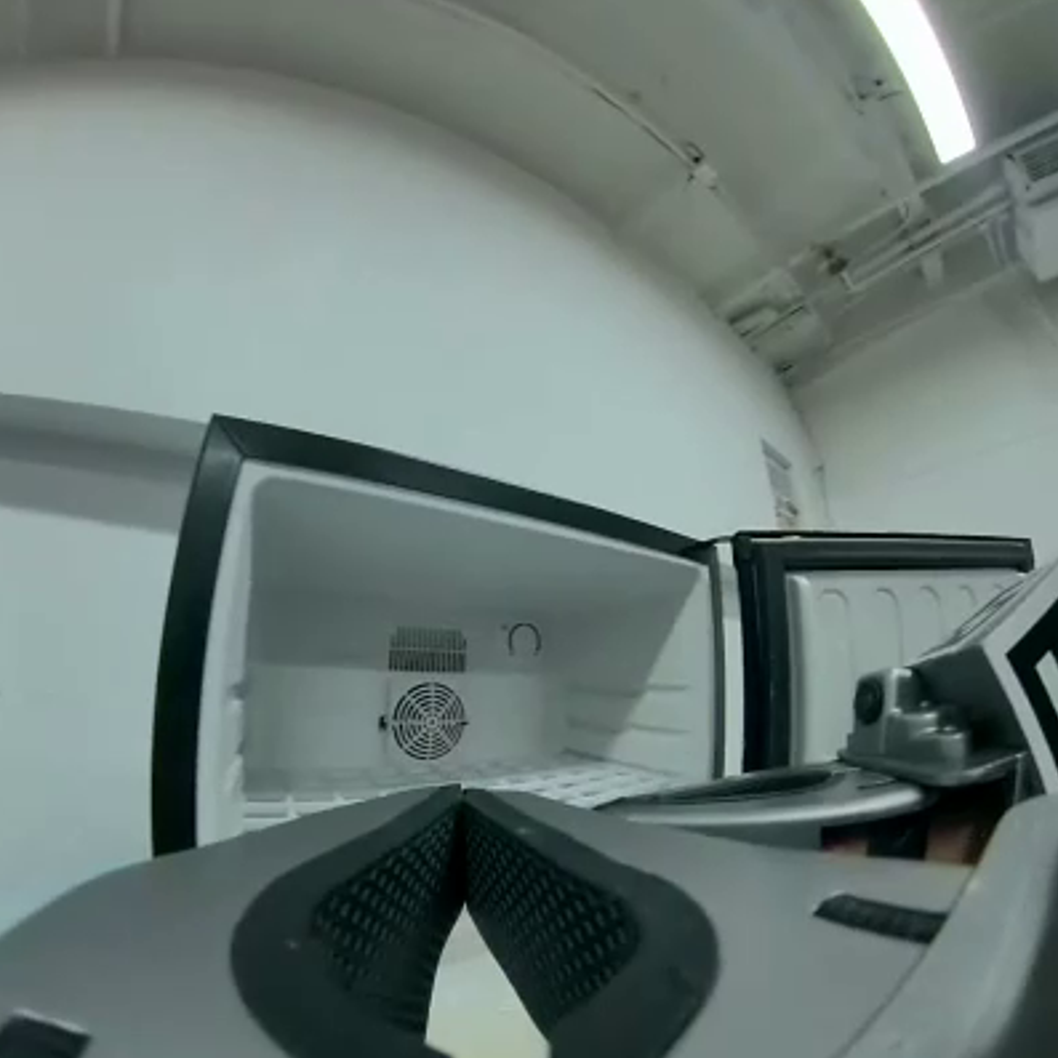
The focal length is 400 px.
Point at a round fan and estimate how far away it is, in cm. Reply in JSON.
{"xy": [425, 723], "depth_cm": 39.5}
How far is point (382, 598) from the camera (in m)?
0.399
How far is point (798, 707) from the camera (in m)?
0.265
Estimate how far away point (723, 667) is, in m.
0.320
